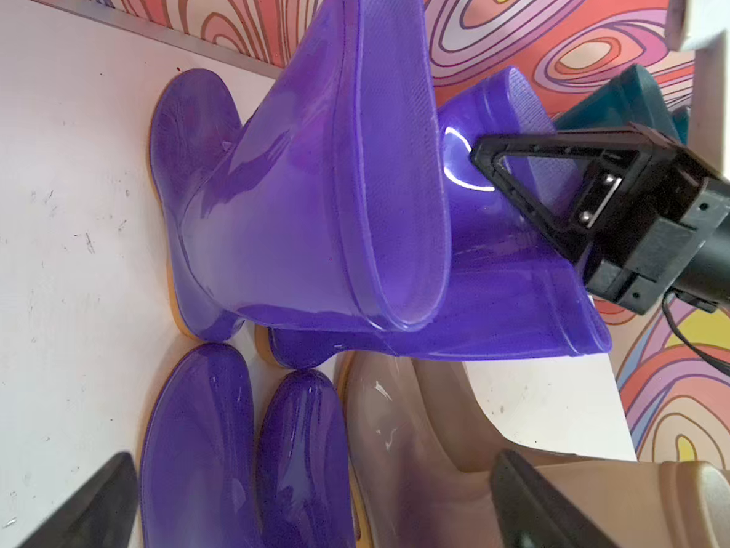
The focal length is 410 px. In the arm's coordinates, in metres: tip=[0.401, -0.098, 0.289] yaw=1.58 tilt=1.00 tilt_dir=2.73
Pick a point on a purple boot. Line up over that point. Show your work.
Purple boot: at (306, 511)
Going straight down, the gripper lands at: (117, 445)
Error right in the picture ≈ 0.133 m
Error up in the picture ≈ -0.043 m
Picture right, in the arm's axes = (cos(yaw), sin(yaw)) = (cos(1.58), sin(1.58)) = (-0.009, 1.000)
Picture up, in the arm's axes = (-sin(yaw), cos(yaw)) = (-1.000, -0.009)
Move = error right × picture right + error up × picture up = 0.133 × (-0.009, 1.000) + (-0.043) × (-1.000, -0.009) = (0.042, 0.133) m
Goal = tip + move = (0.401, -0.098) + (0.042, 0.133) = (0.443, 0.035) m
Distance to move = √(0.042² + 0.133²) = 0.139 m
Lined up already (within 0.02 m)? 0.139 ≥ 0.02, so no
